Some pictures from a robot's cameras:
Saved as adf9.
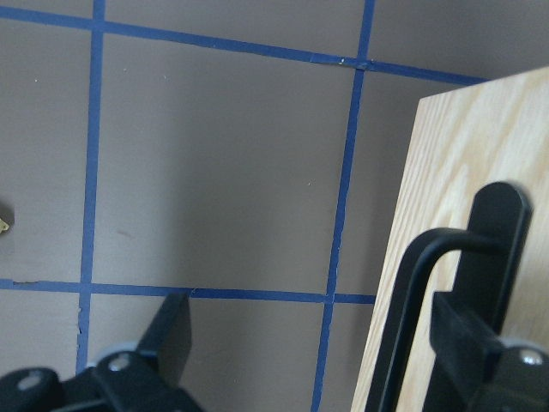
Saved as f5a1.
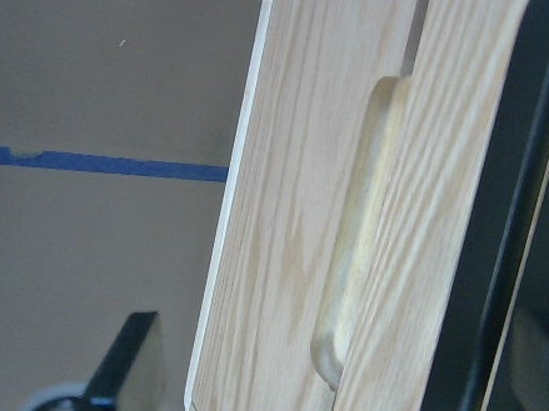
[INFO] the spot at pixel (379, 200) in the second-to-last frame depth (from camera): 41.2 cm
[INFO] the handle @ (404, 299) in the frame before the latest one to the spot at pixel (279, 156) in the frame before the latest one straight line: 25.6 cm
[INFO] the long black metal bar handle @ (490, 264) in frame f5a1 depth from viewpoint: 12.6 cm
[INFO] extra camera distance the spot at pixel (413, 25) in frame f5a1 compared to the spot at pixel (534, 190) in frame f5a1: 9.0 cm
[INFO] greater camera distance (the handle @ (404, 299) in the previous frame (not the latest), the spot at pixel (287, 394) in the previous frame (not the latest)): the spot at pixel (287, 394) in the previous frame (not the latest)
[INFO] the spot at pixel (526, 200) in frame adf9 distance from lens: 16.0 cm
